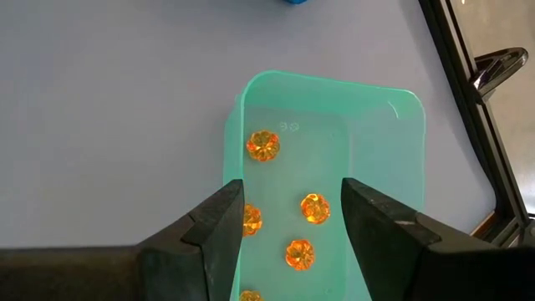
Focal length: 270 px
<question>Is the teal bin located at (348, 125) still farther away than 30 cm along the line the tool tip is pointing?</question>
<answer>No.</answer>
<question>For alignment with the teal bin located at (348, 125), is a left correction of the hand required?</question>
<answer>No.</answer>
